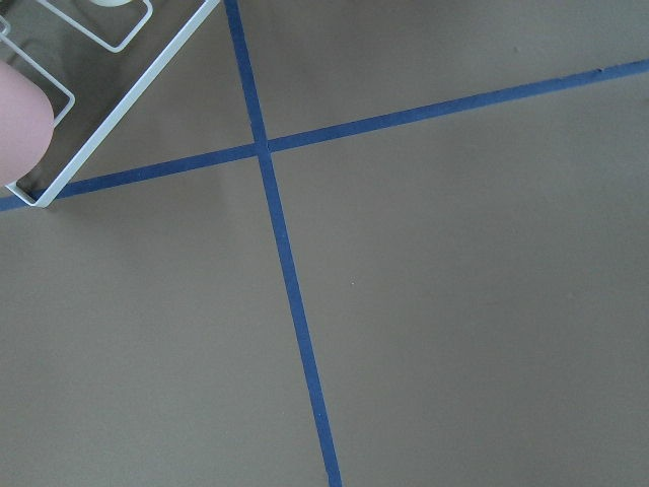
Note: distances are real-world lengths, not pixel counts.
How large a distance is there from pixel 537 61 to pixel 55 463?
474 millimetres

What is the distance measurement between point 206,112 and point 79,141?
97mm

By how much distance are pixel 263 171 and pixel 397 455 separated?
0.236 m

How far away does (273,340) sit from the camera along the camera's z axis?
355 mm

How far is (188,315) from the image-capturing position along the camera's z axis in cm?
35.4

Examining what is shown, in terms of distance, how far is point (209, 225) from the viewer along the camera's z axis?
0.355 metres

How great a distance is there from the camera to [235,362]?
0.354 meters

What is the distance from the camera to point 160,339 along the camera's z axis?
35.3 centimetres

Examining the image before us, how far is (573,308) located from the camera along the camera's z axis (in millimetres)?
358

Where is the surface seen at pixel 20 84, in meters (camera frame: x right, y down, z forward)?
(-0.178, -0.094, 0.274)

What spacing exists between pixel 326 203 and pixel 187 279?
11.9 centimetres

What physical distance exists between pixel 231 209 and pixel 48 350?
0.567 ft

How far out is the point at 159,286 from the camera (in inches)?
13.93

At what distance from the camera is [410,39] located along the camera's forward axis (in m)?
0.358

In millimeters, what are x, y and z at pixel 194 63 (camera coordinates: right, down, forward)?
(-99, -138, 356)

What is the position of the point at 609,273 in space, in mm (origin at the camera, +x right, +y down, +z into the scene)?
(217, 21, 359)

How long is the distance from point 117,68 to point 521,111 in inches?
12.09

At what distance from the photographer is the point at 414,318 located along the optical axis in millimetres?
357
